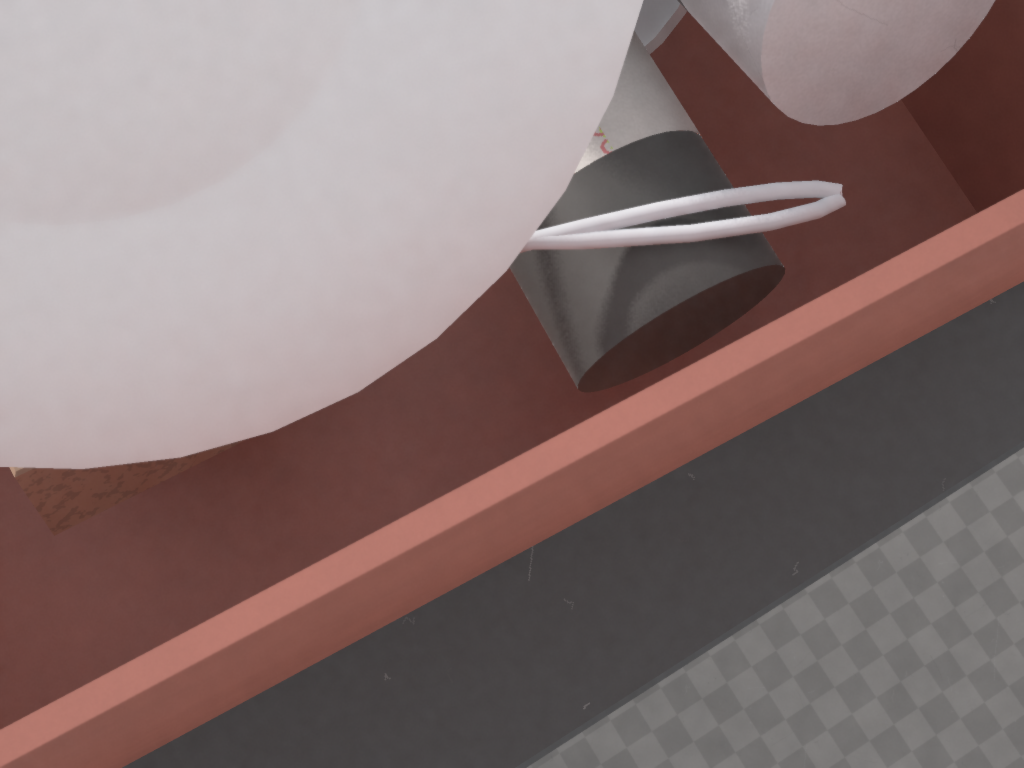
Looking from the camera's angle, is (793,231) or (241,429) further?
(793,231)

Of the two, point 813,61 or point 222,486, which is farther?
point 222,486

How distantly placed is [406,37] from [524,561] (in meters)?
0.17

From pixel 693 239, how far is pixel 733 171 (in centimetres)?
12.1

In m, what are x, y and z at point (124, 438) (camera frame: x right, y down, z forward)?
(-0.084, 0.012, 0.224)

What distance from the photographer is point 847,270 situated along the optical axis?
0.34m

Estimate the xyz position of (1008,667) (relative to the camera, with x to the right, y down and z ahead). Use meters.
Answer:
(0.541, 0.309, 1.120)

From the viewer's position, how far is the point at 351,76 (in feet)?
0.68

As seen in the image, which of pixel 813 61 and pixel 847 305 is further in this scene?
pixel 813 61

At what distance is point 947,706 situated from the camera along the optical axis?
3.646 ft

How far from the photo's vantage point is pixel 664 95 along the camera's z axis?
0.840 feet

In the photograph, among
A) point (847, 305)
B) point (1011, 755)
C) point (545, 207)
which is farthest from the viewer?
point (1011, 755)

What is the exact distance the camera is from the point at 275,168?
0.699 ft

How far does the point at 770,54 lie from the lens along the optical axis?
8.23 inches

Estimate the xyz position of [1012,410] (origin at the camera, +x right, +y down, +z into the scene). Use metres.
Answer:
(0.160, 0.008, 0.329)

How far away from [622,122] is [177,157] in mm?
102

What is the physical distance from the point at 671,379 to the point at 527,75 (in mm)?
79

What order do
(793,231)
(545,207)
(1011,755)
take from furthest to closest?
(1011,755) > (793,231) > (545,207)

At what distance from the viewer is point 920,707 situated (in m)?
1.11

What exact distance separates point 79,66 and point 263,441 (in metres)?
0.15

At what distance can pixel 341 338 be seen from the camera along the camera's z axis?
22.1 cm

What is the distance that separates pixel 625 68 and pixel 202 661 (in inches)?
6.76

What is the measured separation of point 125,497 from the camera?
10.45 inches
